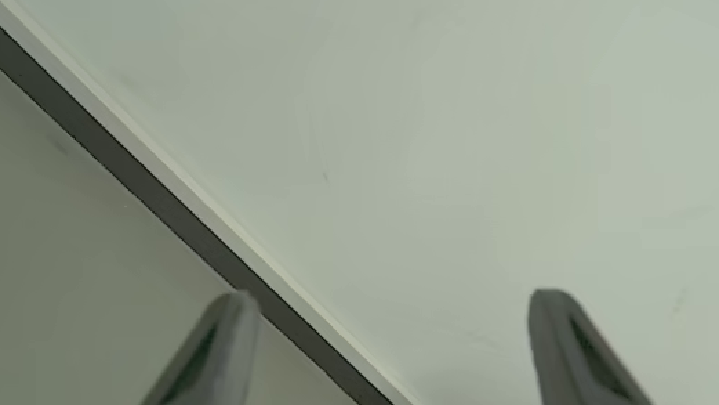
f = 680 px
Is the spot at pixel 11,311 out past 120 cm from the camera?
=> no
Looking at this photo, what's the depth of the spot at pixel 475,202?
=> around 72.2 cm
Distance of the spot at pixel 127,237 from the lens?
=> around 73.5 cm
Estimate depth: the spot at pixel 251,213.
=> around 77.4 cm
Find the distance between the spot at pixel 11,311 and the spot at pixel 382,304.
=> around 40.8 cm
